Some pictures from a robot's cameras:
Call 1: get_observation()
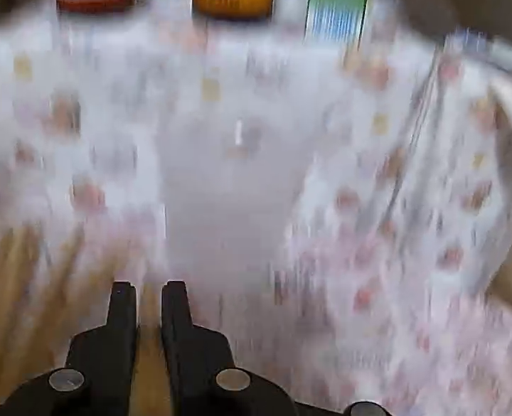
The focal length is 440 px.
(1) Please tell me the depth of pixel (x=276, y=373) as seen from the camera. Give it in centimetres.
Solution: About 24.1 cm.
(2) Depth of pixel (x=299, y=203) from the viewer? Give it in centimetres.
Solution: 36.1 cm from the camera.
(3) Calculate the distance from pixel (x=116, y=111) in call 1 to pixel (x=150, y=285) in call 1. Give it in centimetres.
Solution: The distance is about 12.4 cm.
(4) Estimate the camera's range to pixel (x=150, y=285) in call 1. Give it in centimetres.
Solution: The camera is 28.2 cm from pixel (x=150, y=285) in call 1.
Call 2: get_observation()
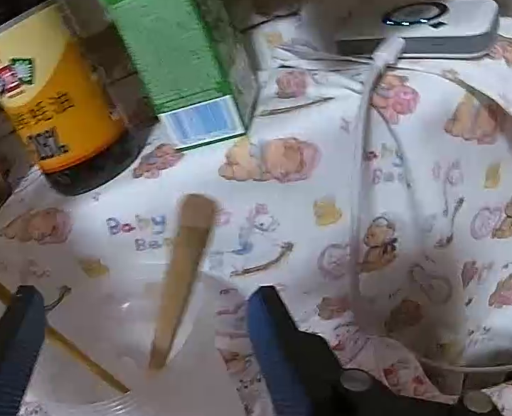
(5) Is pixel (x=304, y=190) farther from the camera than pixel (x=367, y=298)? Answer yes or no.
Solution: no
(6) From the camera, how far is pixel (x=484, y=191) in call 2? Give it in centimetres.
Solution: The camera is 24.4 cm from pixel (x=484, y=191) in call 2.
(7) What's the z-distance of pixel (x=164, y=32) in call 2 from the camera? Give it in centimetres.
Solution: It's about 18.5 cm away.
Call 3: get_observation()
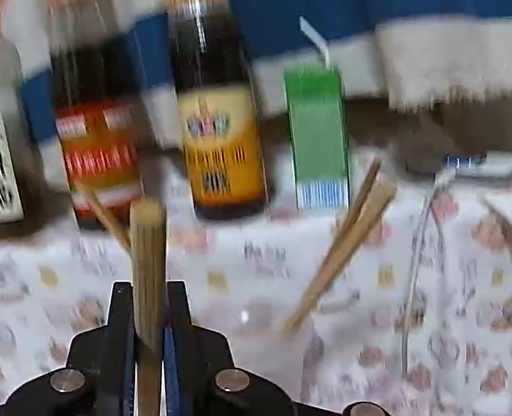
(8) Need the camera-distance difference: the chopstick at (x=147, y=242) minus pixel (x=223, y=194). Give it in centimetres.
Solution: About -23.3 cm.
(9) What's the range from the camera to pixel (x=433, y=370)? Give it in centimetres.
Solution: Approximately 34.8 cm.
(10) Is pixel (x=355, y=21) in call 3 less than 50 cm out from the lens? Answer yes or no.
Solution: yes
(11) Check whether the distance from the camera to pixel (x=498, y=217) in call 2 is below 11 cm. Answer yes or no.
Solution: no
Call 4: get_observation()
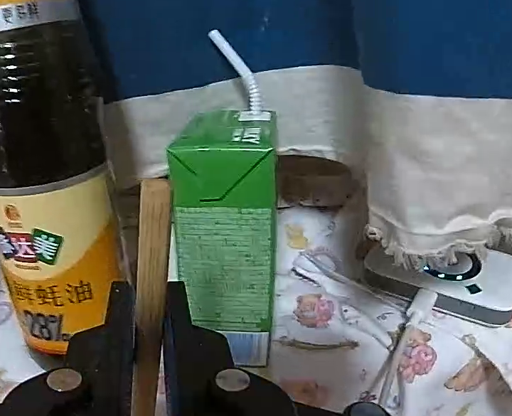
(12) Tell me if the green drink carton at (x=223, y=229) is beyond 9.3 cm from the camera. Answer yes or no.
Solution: yes
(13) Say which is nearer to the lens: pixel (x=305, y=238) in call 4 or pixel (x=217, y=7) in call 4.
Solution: Pixel (x=217, y=7) in call 4 is closest.
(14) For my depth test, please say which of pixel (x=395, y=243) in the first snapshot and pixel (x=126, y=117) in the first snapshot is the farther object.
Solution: The more distant is pixel (x=395, y=243) in the first snapshot.
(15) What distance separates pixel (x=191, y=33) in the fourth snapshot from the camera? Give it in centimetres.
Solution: Depth: 19.0 cm.
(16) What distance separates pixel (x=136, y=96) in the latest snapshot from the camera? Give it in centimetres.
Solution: The camera is 20.2 cm from pixel (x=136, y=96) in the latest snapshot.
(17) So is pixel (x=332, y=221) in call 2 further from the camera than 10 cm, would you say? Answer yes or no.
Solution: yes
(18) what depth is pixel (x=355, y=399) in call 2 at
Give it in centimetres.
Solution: The depth is 7.8 cm.
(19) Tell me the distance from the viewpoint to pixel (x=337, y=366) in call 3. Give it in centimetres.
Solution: Estimated at 35.0 cm.
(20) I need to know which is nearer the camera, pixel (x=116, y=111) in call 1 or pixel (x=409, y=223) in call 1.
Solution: The nearer one is pixel (x=116, y=111) in call 1.
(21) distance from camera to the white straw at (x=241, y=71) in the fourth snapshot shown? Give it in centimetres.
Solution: About 19.2 cm from the camera.
